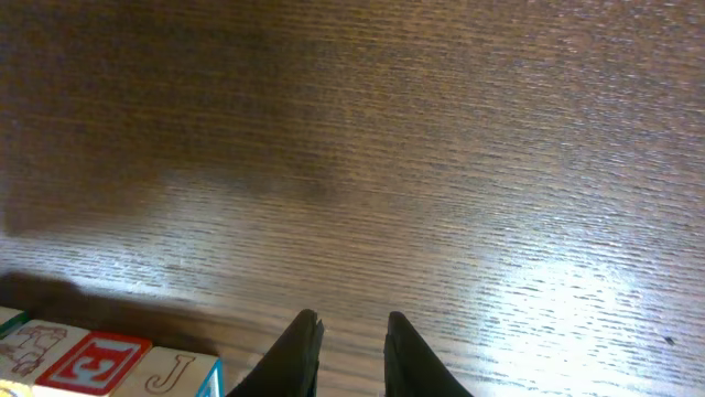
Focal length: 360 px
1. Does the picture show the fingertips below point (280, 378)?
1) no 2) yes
1
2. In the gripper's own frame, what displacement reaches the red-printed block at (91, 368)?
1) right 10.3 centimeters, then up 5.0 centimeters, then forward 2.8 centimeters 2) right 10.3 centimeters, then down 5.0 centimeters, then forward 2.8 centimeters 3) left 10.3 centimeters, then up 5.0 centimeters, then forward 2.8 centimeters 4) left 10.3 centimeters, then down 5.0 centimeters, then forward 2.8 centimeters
4
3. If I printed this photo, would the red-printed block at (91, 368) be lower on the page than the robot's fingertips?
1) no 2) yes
2
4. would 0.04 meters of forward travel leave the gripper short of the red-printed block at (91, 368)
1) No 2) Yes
1
